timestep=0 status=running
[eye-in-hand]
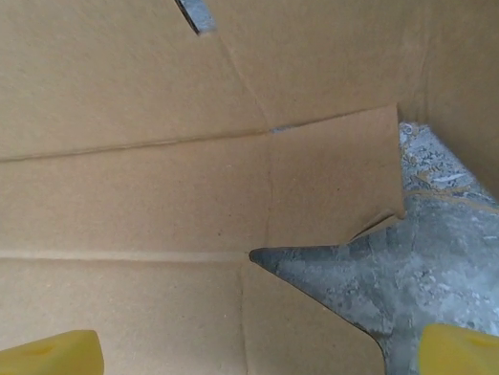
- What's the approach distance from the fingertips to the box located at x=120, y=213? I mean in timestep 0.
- About 9.6 cm.
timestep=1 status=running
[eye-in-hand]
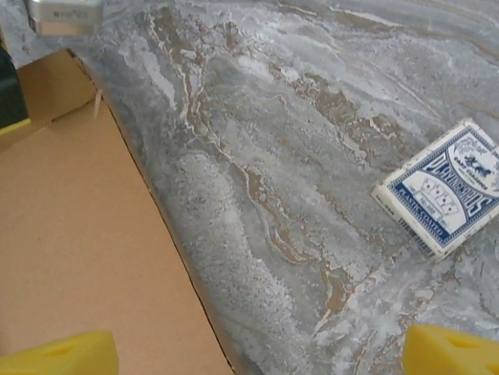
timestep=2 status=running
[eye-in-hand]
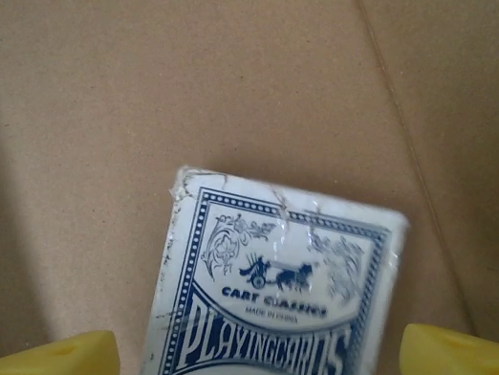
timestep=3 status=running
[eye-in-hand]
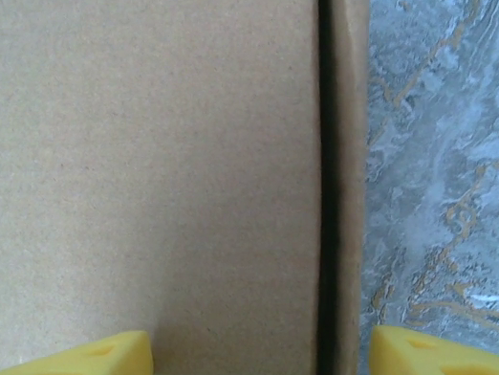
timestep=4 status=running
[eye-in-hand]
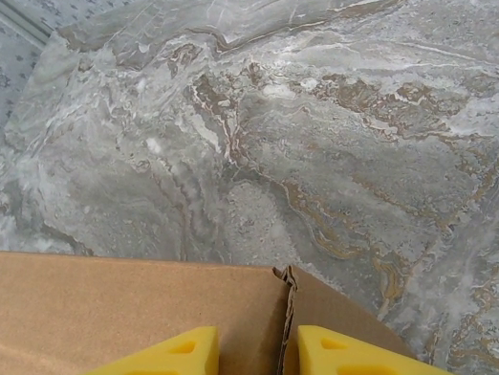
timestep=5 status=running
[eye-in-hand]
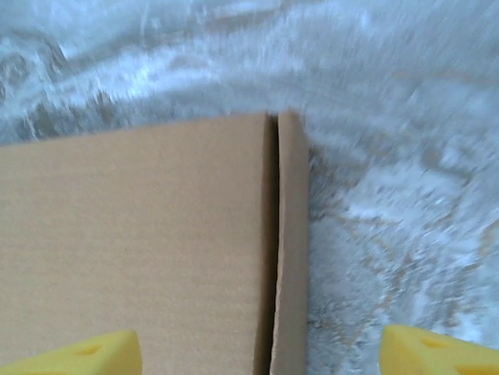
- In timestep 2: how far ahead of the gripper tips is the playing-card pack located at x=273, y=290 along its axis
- About 1.2 cm.
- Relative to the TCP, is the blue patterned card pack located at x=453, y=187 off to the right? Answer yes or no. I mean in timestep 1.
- Yes.
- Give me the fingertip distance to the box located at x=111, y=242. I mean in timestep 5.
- About 11.7 cm.
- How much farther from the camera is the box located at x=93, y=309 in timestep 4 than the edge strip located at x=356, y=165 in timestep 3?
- 3.3 cm.
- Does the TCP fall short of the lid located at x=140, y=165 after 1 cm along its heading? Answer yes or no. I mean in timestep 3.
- Yes.
